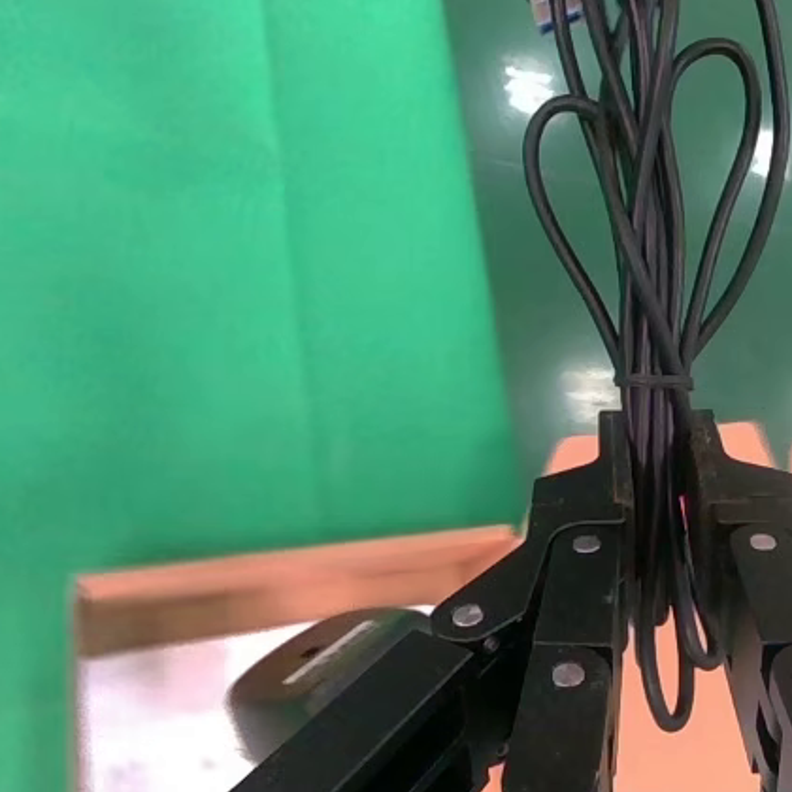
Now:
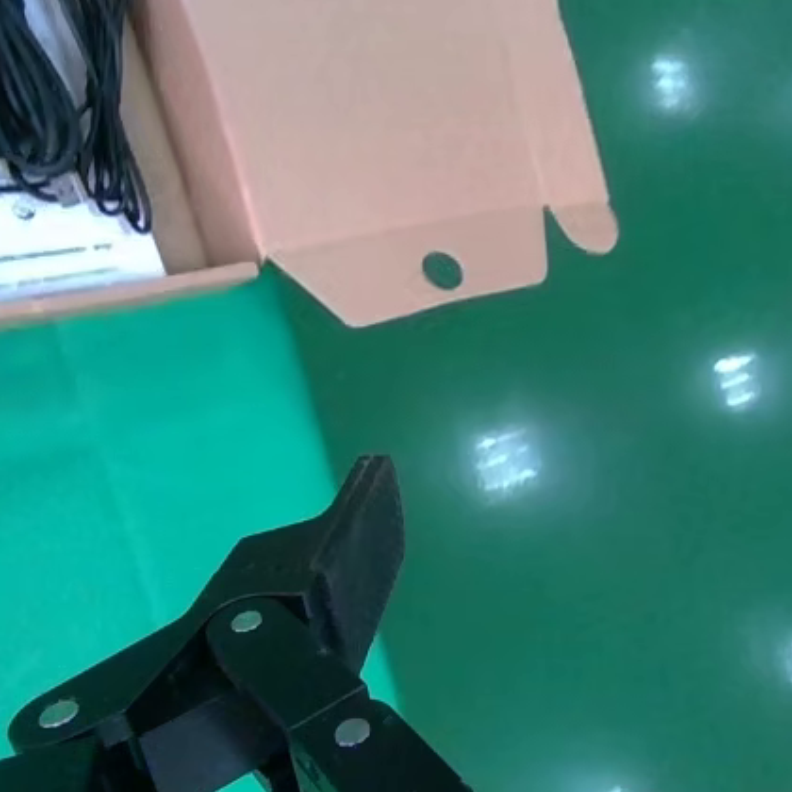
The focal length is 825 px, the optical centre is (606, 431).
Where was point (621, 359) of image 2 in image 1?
out of view
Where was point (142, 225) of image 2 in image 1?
out of view
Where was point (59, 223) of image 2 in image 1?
out of view
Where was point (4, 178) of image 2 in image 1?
out of view
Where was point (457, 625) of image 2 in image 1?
out of view
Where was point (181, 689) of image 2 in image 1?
on the gripper
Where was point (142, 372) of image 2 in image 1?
out of view
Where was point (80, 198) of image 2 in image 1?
out of view
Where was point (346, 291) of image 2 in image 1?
out of view
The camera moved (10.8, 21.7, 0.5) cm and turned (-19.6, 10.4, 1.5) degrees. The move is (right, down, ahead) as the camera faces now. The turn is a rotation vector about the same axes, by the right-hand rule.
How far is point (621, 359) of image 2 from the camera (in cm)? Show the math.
Match in image 1: out of view, so can't triangulate
Estimated depth ≈ 64.3 cm
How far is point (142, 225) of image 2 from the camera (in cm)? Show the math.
Match in image 1: out of view, so can't triangulate
Estimated depth ≈ 39.3 cm
